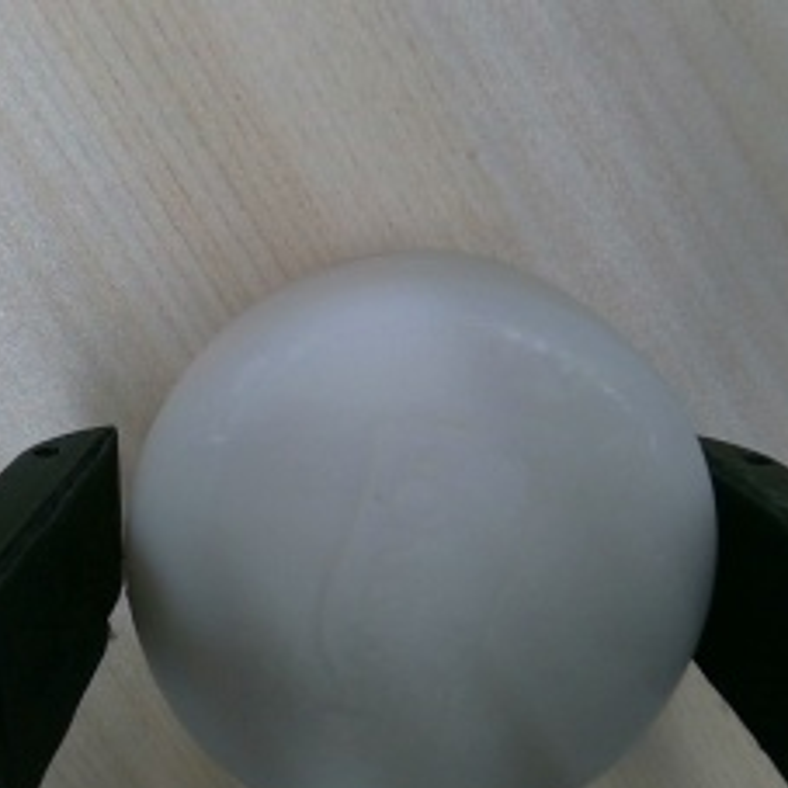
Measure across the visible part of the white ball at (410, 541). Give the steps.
Physical size ≈ 5.8 cm
Edges: (133, 541), (713, 541)
Apparent size = 713 - 133 = 580 px
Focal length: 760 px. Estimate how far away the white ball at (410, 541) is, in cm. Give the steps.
Distance from the camera = focal length · physical size / apparent size = 760 · 5.8 / 580 = 7.6 cm
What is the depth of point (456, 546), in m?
0.070
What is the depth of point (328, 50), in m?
0.100
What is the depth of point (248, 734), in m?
0.077
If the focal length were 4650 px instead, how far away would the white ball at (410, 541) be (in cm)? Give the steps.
Distance from the camera = focal length · physical size / apparent size = 4650 · 5.8 / 580 = 46.5 cm
